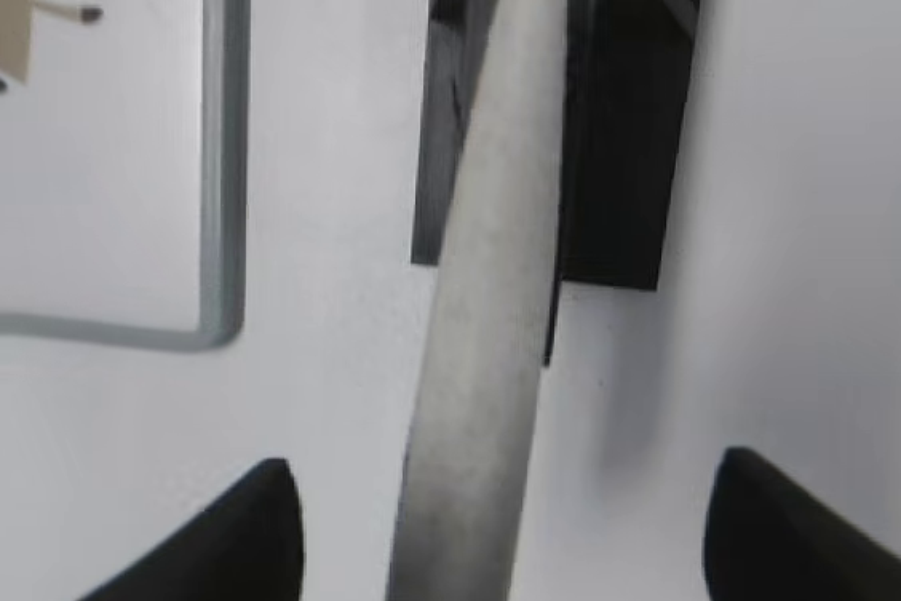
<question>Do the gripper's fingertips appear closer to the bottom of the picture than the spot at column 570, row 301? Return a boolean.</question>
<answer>true</answer>
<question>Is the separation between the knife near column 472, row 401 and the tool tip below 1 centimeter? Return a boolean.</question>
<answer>false</answer>
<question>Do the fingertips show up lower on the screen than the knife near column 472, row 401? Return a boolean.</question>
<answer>true</answer>
